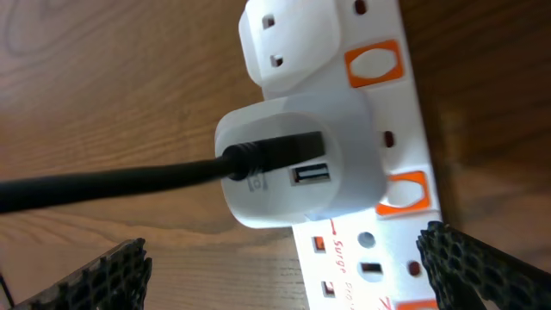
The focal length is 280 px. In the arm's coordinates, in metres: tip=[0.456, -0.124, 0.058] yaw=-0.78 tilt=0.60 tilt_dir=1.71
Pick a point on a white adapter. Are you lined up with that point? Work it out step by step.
White adapter: at (328, 188)
Going straight down, the gripper lands at: (316, 221)
Offset right in the picture ≈ 0.016 m
Offset up in the picture ≈ 0.023 m
Picture right, in the arm's axes = (cos(yaw), sin(yaw)) = (cos(-0.78), sin(-0.78)) = (0.711, -0.703)
Picture up, in the arm's axes = (-sin(yaw), cos(yaw)) = (0.703, 0.711)
Move = offset right × picture right + offset up × picture up = 0.016 × (0.711, -0.703) + 0.023 × (0.703, 0.711) = (0.028, 0.005) m
New position = tip + move = (0.456, -0.124) + (0.028, 0.005) = (0.484, -0.119) m
Distance to move = √(0.028² + 0.005²) = 0.028 m
Lined up (within 0.02 m)? 0.028 ≥ 0.02, so no
